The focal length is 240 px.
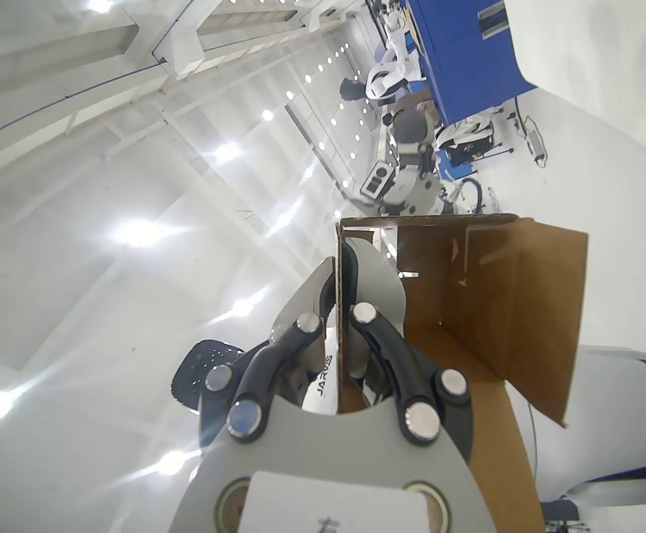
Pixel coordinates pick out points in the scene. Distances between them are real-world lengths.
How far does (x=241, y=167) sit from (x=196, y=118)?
114.9 cm

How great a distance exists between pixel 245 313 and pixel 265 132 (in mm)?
3786

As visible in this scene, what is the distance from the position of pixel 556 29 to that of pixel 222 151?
16.799 feet

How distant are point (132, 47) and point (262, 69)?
8.368ft

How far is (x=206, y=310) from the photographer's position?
13.064 ft

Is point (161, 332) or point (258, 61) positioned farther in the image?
point (258, 61)

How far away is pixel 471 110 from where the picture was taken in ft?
3.388

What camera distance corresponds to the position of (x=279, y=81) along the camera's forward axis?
220.22 inches

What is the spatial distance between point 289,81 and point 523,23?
6821 mm

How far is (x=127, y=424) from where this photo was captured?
3.158 m

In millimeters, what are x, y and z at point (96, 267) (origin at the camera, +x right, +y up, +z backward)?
(-3343, -150, -3197)

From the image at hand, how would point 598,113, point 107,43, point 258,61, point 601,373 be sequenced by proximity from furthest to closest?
1. point 258,61
2. point 107,43
3. point 601,373
4. point 598,113

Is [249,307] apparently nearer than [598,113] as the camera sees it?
No

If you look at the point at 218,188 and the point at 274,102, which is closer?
the point at 218,188

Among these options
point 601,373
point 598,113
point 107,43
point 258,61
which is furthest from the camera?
point 258,61

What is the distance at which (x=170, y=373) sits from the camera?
3.561m

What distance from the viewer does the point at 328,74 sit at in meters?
6.707

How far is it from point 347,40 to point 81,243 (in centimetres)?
823.9

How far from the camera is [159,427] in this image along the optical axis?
11.088 feet

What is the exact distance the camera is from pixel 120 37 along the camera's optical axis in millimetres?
3367

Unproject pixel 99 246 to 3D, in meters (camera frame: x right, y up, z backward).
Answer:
(-3.338, 0.153, -3.241)

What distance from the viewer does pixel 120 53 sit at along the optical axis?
3.583 m

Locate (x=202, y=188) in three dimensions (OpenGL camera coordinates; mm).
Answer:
(-2309, 1234, -4217)
